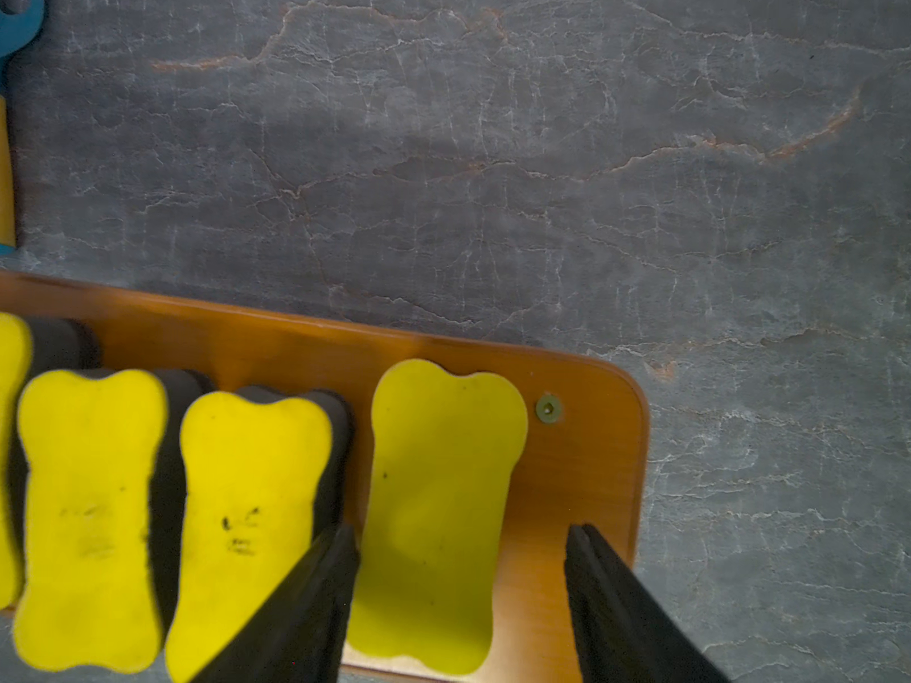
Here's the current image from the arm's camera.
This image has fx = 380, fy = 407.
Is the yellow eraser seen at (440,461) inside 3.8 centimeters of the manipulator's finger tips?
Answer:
Yes
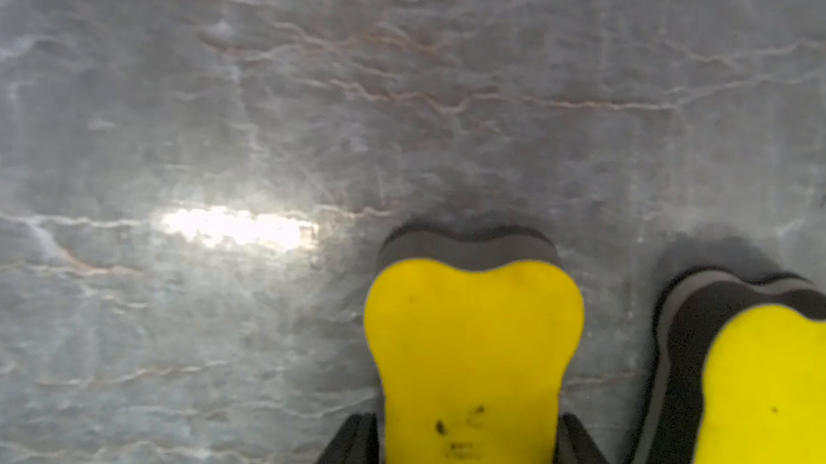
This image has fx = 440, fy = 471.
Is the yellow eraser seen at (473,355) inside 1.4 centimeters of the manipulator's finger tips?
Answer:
No
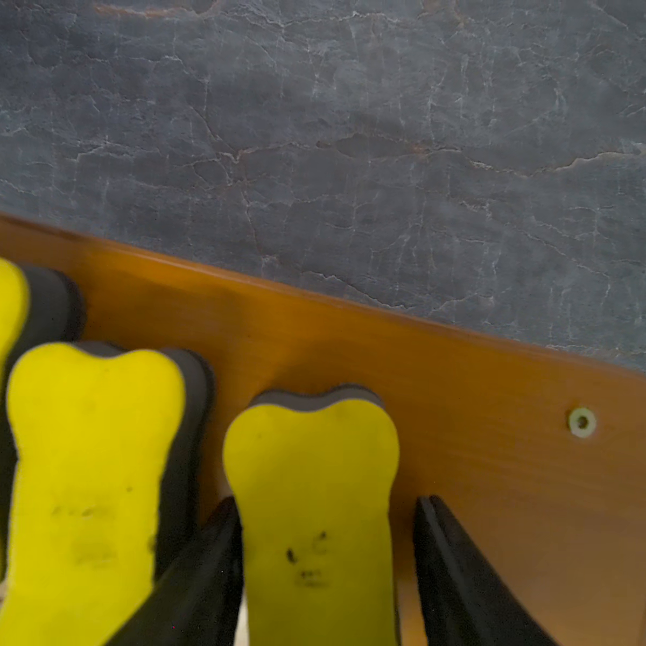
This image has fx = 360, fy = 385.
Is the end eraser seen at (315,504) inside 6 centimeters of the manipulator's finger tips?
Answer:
Yes
